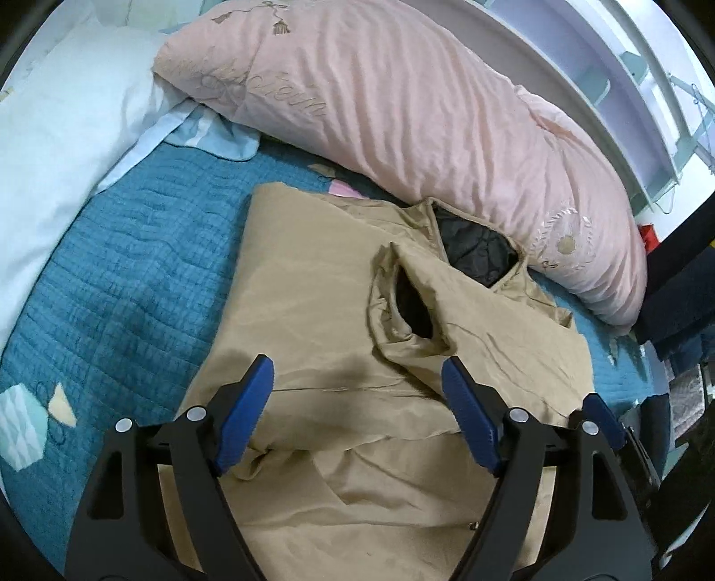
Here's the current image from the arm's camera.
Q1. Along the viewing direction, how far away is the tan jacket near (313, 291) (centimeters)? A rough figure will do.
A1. 18 cm.

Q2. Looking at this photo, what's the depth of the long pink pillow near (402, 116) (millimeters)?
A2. 224 mm.

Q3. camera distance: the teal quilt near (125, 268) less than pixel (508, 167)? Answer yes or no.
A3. Yes.

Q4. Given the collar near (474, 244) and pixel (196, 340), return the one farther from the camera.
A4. The collar near (474, 244).

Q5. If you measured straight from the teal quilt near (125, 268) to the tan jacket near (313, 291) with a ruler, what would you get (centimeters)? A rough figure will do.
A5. 15 cm.

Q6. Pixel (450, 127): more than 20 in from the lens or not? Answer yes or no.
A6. No.

